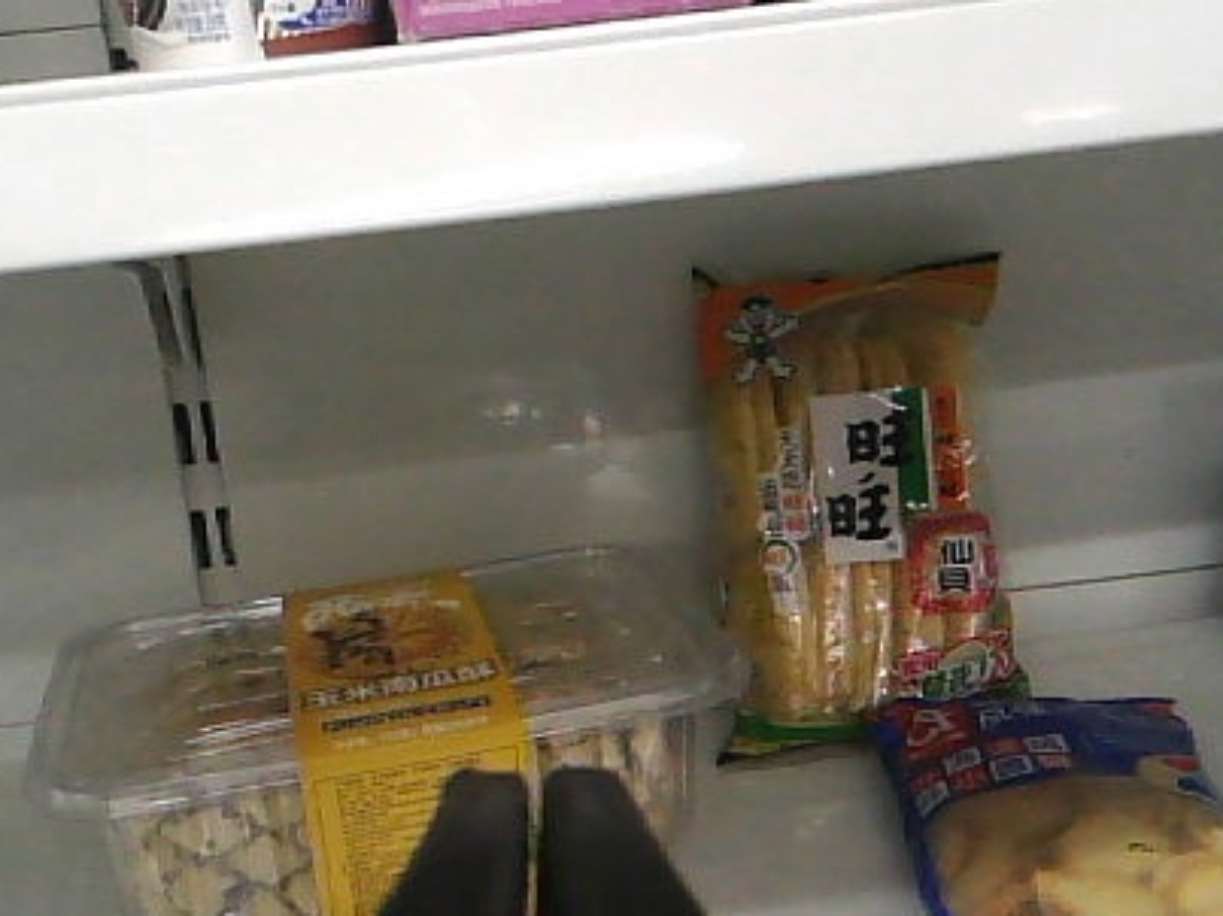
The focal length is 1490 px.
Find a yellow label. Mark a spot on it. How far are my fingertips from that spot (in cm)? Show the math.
Where the fingertips would meet: pixel (547, 877), depth ≈ 12.0 cm
Yellow label: pixel (399, 680), depth ≈ 50.6 cm
Ahead = object depth - fingertip depth = 50.6 - 12.0 = 38.6 cm
Right of the fingertips ≈ -5.0 cm
Down from the fingertips ≈ 3.0 cm
Distance = √(ahead² + right² + down²) = √(38.6² + (-5.0)² + 3.0²) = 39.0 cm
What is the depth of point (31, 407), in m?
0.646
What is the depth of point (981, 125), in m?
0.272
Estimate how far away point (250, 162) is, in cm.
26.0
